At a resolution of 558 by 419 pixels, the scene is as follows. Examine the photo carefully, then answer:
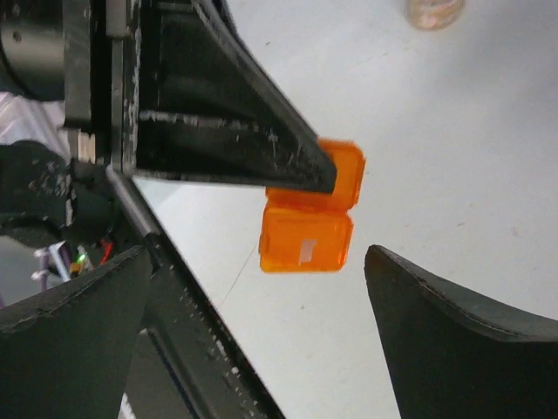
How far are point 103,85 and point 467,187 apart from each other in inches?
11.43

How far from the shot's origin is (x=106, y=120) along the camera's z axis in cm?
13.7

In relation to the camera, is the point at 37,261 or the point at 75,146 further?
the point at 37,261

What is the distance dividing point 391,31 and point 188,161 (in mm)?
311

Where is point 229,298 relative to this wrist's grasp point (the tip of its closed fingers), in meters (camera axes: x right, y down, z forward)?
(-0.040, 0.070, 0.216)

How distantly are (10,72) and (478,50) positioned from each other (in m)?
0.359

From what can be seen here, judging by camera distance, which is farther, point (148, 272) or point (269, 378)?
point (269, 378)

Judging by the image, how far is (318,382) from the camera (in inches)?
12.64

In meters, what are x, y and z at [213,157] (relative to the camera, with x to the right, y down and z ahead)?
(-0.027, -0.021, 0.149)

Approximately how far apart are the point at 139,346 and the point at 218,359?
0.091m

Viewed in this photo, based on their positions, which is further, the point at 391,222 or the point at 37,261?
the point at 37,261

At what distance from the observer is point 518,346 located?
0.211ft

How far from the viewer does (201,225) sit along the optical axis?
1.297ft

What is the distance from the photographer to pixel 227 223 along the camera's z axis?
0.385 metres

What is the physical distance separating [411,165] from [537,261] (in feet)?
0.393

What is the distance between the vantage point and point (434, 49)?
0.356m

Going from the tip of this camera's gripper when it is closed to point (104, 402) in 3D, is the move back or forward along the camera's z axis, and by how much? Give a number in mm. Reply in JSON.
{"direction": "back", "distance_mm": 47}

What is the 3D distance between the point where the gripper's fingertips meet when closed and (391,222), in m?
0.212

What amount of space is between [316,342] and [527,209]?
0.200 m

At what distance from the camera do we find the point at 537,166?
30.6 cm

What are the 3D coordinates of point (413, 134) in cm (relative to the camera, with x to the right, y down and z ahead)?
(12.1, -6.7, 34.4)

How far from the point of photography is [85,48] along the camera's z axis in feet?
0.406

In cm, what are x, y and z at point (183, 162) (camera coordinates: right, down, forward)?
(-3.8, -1.9, 14.8)

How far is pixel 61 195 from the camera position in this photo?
0.333 metres

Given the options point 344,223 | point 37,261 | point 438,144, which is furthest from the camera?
point 37,261

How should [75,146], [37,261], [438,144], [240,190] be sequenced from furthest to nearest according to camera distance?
[37,261] → [240,190] → [438,144] → [75,146]

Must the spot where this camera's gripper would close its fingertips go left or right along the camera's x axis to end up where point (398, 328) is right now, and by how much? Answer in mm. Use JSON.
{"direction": "right", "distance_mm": 45}
